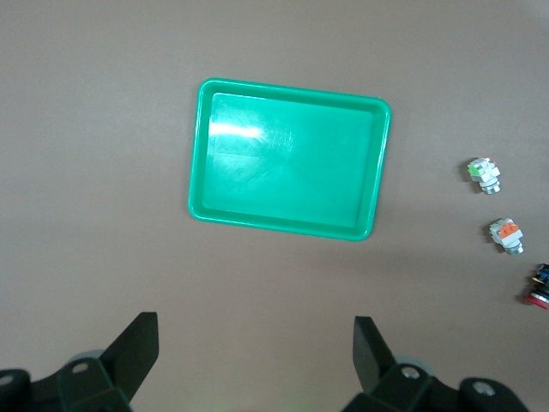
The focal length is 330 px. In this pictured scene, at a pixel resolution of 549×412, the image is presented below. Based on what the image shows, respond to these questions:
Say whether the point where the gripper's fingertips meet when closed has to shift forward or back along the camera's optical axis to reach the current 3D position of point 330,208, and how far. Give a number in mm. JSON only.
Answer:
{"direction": "forward", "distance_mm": 458}

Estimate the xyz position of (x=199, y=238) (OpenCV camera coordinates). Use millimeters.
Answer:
(-150, 55, 640)

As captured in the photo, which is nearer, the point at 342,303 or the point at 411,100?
the point at 411,100

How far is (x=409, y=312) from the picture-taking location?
25.53 inches

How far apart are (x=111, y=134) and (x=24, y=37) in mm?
224

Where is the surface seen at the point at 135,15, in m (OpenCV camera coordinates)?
(-0.250, -0.343, 0.584)

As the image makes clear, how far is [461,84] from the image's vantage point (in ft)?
1.91

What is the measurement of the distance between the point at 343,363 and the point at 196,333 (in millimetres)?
304

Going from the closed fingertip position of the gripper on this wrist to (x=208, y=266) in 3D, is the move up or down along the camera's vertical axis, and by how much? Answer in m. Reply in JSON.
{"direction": "down", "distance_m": 0.048}

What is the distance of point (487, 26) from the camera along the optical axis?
0.57 m

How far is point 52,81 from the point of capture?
0.60 metres

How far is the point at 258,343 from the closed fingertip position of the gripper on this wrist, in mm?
545

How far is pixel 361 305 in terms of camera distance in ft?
2.13

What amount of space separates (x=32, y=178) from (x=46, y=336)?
32.5cm

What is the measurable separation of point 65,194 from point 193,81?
0.33 m

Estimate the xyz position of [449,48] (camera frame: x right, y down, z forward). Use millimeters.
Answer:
(300, -281, 574)

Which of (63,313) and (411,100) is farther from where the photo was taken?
(63,313)

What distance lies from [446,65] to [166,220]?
0.58 meters

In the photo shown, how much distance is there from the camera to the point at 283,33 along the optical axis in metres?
0.58

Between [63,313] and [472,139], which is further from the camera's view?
[63,313]

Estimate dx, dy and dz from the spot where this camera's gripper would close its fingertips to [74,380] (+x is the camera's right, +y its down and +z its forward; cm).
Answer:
(-5.0, -1.1, -6.6)

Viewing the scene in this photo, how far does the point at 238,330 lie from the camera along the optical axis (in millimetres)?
665

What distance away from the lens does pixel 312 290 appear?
648mm

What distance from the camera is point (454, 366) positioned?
66.1 cm

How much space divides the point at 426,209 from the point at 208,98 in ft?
1.47
